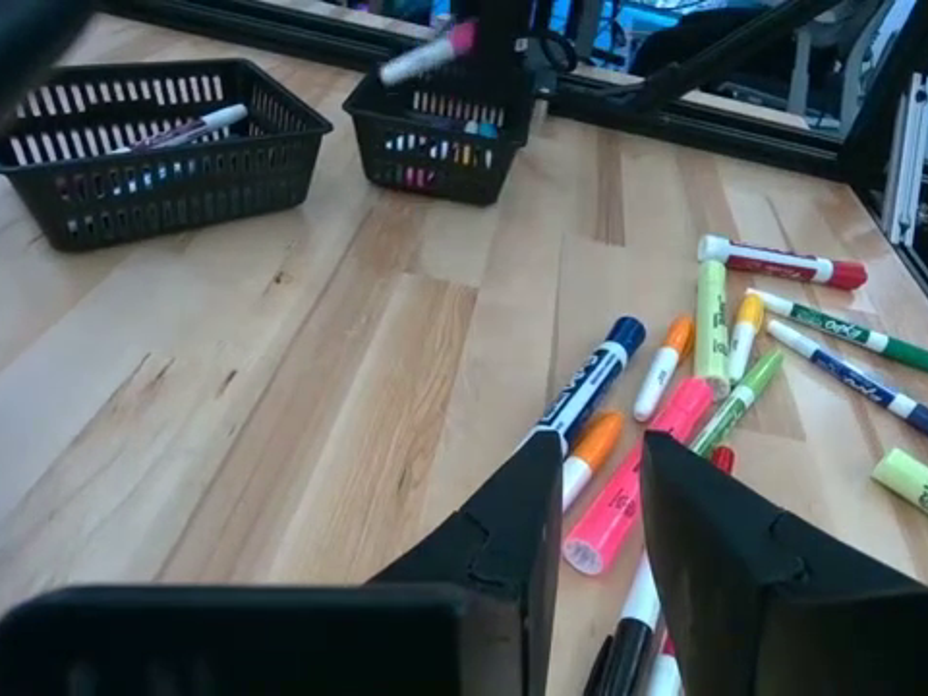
Measured along the approach axis, the fingertips are short of the green marker at (x=888, y=347) by 0.261 m.
In the pointing direction, the distance still to close between the jaws and the thick blue marker at (x=915, y=412) is 0.206 m.
Straight-line range from the fingertips to the red marker at (x=841, y=273): 0.380 m.
